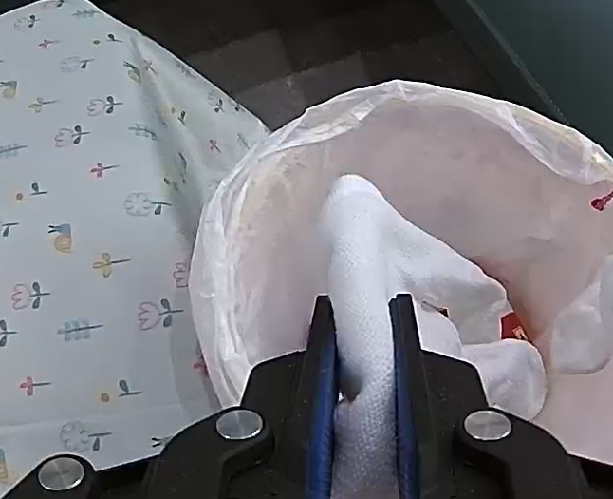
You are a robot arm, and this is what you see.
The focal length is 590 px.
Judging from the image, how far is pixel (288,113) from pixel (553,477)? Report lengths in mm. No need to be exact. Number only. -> 870
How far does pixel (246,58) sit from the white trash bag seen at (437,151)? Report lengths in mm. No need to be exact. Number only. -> 681
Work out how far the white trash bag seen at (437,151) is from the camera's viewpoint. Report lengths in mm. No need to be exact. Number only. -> 354
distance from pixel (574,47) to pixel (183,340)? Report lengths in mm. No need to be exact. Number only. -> 444
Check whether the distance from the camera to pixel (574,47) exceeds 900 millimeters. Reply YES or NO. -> NO
